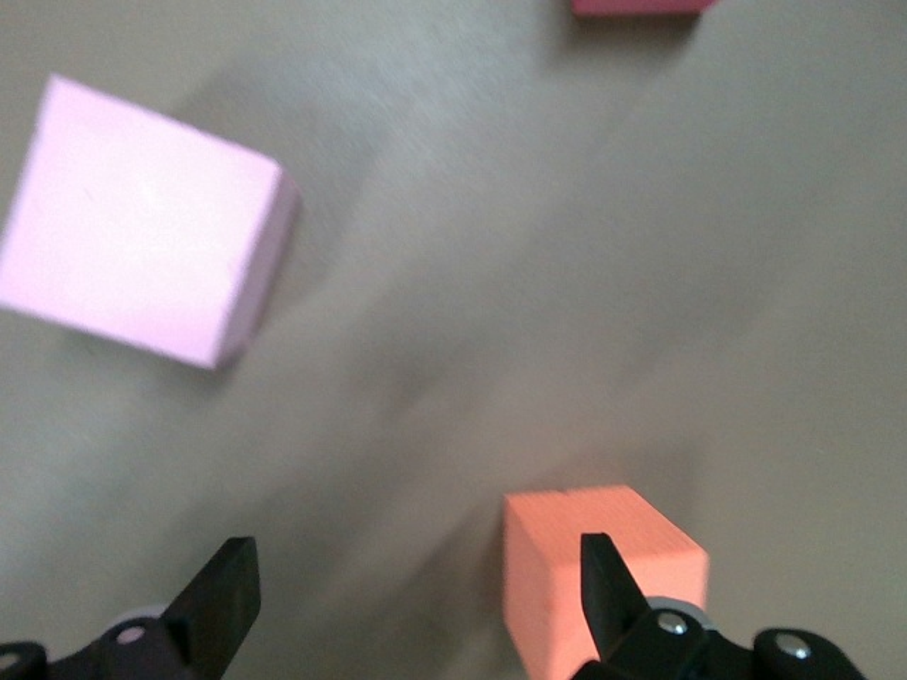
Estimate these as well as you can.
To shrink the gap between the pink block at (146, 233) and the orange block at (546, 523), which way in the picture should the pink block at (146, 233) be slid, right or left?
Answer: right
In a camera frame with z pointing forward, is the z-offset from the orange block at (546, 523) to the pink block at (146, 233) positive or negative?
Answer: negative
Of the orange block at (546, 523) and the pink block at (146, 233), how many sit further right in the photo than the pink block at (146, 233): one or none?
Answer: one
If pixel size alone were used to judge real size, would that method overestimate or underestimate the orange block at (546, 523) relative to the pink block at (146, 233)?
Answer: underestimate
